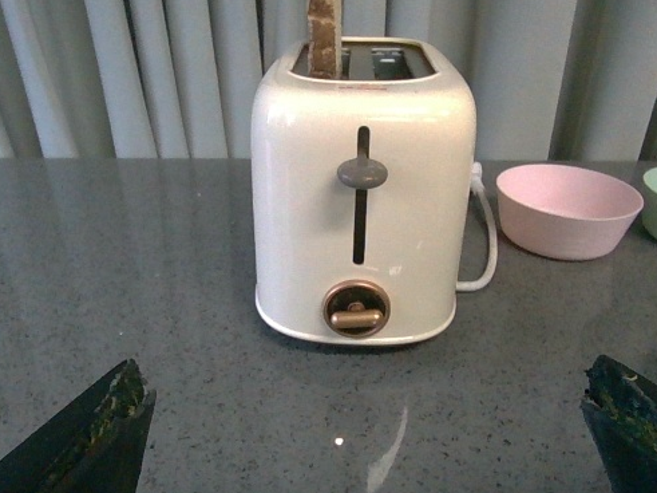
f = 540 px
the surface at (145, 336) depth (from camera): 35.2 centimetres.
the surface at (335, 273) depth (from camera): 30.2 centimetres.
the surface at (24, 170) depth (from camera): 60.6 centimetres.
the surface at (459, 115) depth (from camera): 27.5 centimetres.
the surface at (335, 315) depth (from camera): 30.5 centimetres.
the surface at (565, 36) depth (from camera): 59.3 centimetres.
